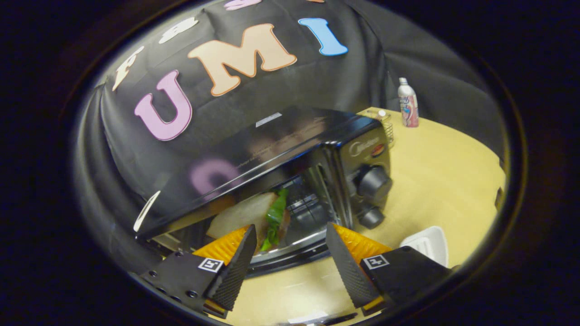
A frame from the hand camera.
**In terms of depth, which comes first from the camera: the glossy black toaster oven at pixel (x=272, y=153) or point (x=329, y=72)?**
the glossy black toaster oven at pixel (x=272, y=153)

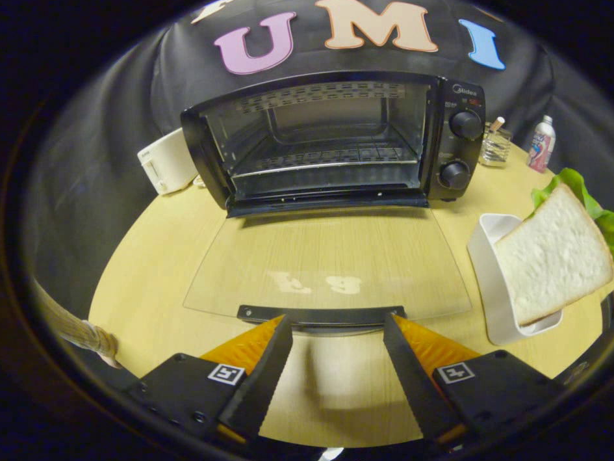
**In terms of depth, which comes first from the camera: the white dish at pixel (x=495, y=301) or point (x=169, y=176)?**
the white dish at pixel (x=495, y=301)

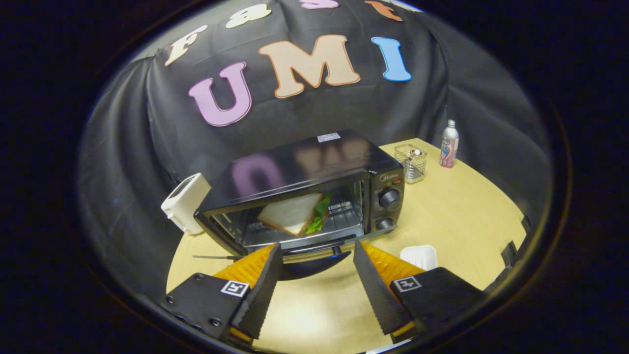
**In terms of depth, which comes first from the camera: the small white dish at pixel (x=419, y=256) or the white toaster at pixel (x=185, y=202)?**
the small white dish

